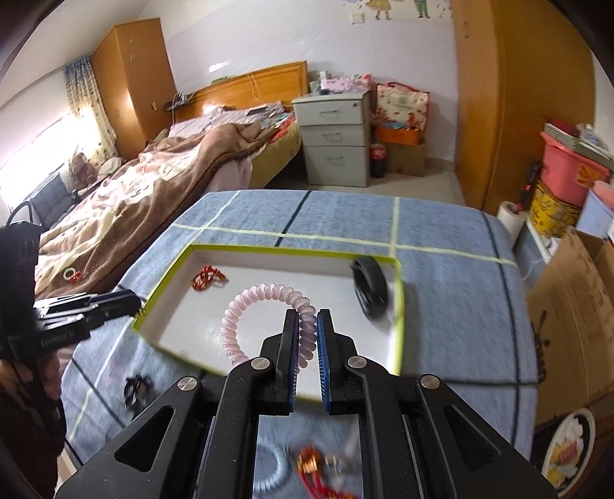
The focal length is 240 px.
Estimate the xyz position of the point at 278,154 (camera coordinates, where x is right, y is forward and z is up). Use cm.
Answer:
(-14.2, 115.6, 54.2)

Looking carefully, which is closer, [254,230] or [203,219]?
[254,230]

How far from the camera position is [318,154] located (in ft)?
4.34

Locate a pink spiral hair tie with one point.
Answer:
(250, 307)

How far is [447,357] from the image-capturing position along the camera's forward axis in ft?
0.58

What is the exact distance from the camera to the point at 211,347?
0.731 feet

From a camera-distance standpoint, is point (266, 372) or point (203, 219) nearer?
point (266, 372)

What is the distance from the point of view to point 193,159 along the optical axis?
974 mm

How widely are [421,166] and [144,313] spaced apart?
163.1cm

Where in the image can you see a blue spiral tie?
(270,470)

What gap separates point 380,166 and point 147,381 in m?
1.55

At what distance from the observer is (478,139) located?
0.79m

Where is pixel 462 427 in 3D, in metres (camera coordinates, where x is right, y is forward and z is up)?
(0.047, 0.045, -0.051)

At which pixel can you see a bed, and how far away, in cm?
[134,200], 76.1 cm

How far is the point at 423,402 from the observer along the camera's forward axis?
0.06 metres

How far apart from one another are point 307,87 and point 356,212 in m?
1.51

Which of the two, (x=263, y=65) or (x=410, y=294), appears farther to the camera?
(x=263, y=65)

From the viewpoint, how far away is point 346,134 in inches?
46.24

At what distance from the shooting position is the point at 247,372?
7.2 cm

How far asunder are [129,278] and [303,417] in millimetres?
352
